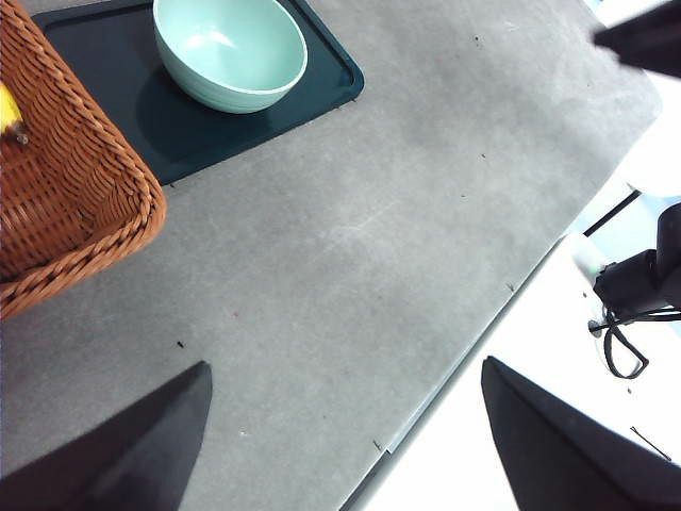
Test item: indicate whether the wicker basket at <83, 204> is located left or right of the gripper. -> Left.
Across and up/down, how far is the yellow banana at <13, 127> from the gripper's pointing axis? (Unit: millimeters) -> Left 201 millimeters, up 42 millimeters.
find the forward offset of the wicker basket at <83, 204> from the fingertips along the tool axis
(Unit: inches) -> Around 8.0 inches.
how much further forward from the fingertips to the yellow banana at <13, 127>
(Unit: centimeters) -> Around 19.2 centimeters.
